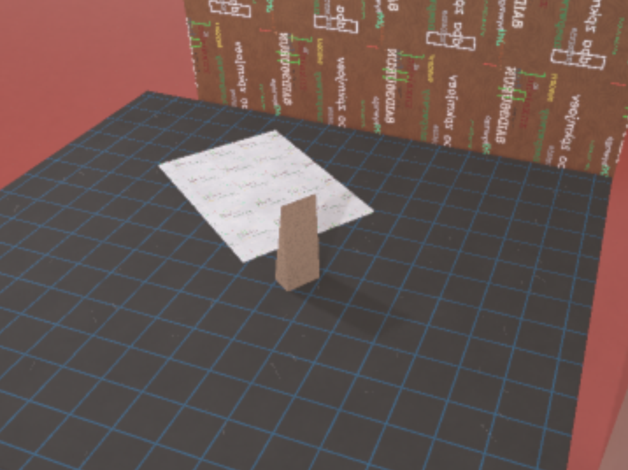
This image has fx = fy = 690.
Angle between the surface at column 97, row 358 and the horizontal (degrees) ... 0
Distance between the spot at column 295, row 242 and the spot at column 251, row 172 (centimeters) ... 30
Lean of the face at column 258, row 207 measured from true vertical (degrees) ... 90
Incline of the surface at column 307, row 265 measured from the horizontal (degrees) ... 90
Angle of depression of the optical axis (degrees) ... 36
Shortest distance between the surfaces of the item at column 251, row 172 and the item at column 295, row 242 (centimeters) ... 5
